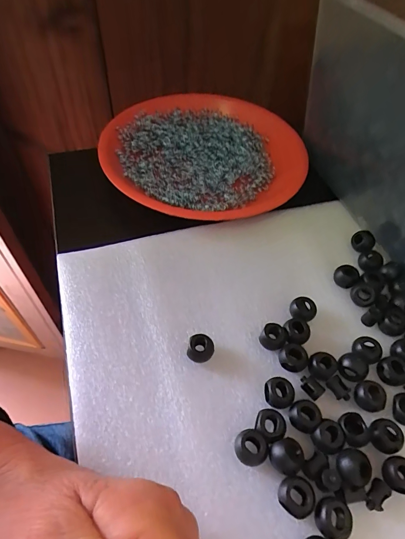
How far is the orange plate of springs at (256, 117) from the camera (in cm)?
33.3
